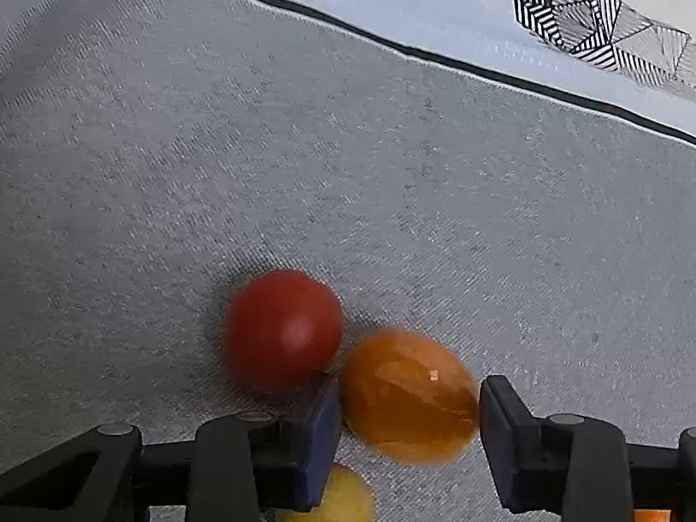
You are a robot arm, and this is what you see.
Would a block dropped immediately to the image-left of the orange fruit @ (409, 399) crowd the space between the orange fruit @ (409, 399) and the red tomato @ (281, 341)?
Yes
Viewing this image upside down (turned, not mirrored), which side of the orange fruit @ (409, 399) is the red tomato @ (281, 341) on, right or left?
Right
